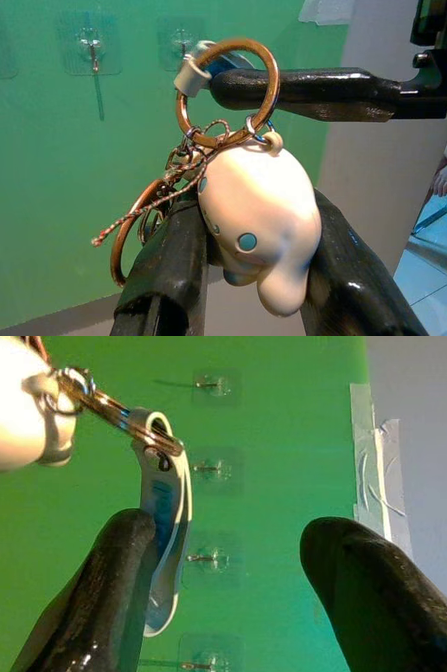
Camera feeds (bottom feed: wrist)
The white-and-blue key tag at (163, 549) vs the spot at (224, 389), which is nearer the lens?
The white-and-blue key tag at (163, 549) is the nearer one.

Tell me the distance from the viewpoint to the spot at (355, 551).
Its depth is about 79 mm.

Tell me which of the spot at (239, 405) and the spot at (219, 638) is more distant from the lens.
It would be the spot at (239, 405).

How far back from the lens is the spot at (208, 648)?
I'd say 292 mm.

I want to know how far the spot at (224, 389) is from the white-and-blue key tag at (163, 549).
Around 320 mm.

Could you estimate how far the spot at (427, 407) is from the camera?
423 mm or so.

